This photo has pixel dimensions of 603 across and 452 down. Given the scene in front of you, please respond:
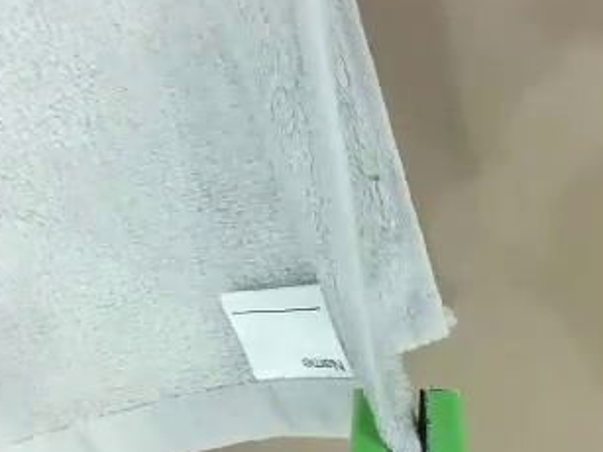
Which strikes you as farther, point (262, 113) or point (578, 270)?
point (578, 270)

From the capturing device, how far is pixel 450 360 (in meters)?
0.215

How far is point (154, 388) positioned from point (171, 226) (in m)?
0.053

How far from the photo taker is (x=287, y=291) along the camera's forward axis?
0.668 feet

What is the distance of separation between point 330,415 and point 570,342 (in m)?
0.081

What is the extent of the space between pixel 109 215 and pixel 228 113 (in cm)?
4.4

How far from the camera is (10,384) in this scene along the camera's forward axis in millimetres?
212

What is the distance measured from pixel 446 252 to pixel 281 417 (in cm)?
7.3

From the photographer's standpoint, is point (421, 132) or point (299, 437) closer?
point (421, 132)

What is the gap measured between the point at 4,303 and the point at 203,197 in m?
0.071

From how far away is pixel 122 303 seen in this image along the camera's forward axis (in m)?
0.204

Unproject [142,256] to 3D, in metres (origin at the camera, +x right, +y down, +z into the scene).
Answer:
(-0.045, 0.008, 0.199)

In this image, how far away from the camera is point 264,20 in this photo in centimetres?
17.8

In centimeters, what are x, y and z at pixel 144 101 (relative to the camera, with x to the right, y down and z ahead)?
(-4.2, -3.3, 18.4)

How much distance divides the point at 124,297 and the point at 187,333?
21mm

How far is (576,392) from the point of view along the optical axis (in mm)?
223

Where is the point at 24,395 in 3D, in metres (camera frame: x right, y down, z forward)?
(-0.090, 0.053, 0.214)

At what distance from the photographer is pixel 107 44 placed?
0.587ft

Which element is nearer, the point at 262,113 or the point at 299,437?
the point at 262,113

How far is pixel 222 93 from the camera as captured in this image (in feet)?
0.605

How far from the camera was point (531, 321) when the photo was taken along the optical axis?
0.696 feet
